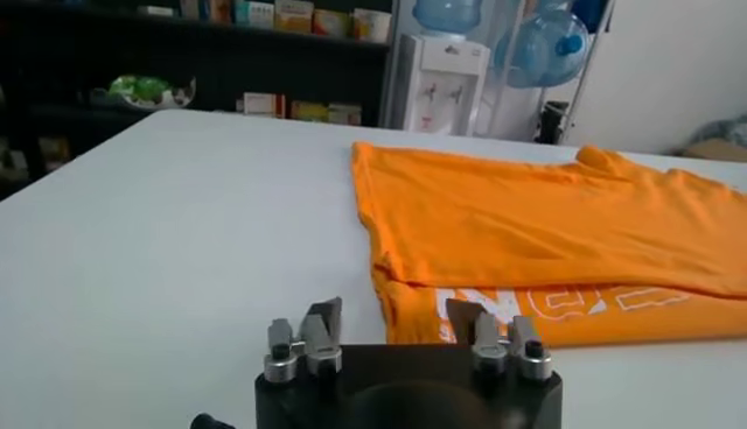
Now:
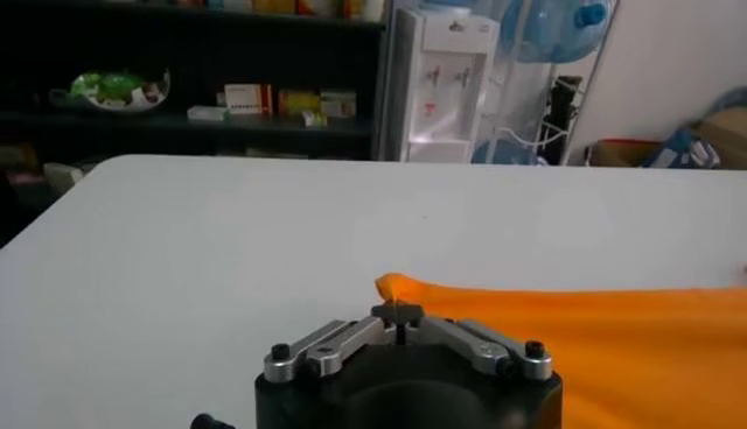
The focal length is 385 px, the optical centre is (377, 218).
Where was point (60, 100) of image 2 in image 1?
[99, 98]
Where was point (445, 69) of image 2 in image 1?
[440, 86]
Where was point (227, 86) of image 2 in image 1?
[246, 94]
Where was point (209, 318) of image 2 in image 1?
[236, 187]
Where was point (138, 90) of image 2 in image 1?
[168, 92]
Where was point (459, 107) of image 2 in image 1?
[453, 122]
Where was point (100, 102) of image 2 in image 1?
[134, 101]
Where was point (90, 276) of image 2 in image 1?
[156, 163]
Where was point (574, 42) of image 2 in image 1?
[558, 69]
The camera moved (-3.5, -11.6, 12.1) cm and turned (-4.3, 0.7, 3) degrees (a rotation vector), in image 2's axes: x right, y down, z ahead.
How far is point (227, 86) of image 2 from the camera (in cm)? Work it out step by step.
In image 1: (246, 94)
Lens distortion: small
Without the rotation = (246, 94) rotated by (4.3, -0.7, -3) degrees = (230, 68)
Disparity in y = 68 - 86 = -18 px
Pixels from centre = 68 - 218 = -150 px
Depth = (focal length · move down - pixels from centre · move ahead) / disparity = (385 · (-11.6) - (-150) · 12.1) / (-18) = (-4466 - (-1815)) / (-18) = -2651 / (-18) = 147.3 cm
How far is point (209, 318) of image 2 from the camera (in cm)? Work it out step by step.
In image 1: (236, 187)
Lens distortion: small
Without the rotation = (236, 187) rotated by (4.3, -0.7, -3) degrees = (227, 165)
Disparity in y = 165 - 318 = -153 px
Pixels from centre = 165 - 218 = -53 px
Depth = (focal length · move down - pixels from centre · move ahead) / disparity = (385 · (-11.6) - (-53) · 12.1) / (-153) = (-4466 - (-641.3)) / (-153) = -3824.7 / (-153) = 25.0 cm
